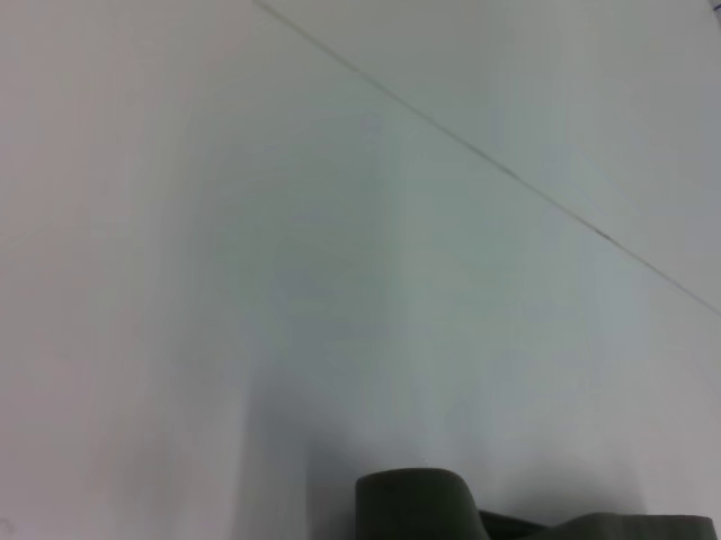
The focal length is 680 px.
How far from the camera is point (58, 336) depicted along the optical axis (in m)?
0.196

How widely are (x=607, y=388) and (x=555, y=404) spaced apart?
63 millimetres

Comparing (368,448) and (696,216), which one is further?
(696,216)

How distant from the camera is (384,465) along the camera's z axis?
10.40 inches

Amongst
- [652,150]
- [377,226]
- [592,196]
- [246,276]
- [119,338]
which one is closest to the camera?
[119,338]

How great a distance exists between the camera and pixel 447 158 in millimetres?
373

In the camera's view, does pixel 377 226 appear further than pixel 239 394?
Yes

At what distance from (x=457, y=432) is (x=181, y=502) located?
0.136 metres

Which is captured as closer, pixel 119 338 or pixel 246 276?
pixel 119 338

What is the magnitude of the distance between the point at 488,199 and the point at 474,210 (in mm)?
18

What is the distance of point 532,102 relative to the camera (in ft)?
1.548

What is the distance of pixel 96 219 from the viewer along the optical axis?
8.54 inches

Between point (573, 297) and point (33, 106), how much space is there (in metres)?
0.315

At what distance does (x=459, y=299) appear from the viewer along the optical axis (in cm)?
33.6

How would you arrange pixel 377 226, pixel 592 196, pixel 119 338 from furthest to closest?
pixel 592 196 > pixel 377 226 > pixel 119 338

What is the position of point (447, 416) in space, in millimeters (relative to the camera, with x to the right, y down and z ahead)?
(41, 62, 300)

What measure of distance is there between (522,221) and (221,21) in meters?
0.209

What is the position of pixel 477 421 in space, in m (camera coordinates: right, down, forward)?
(0.056, 0.067, 0.313)

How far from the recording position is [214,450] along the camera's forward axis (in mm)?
217

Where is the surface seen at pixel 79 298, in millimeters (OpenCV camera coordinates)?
(-81, 7, 204)

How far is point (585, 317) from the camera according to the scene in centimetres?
41.9

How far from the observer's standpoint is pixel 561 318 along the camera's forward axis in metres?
0.399

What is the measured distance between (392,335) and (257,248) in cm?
7.3
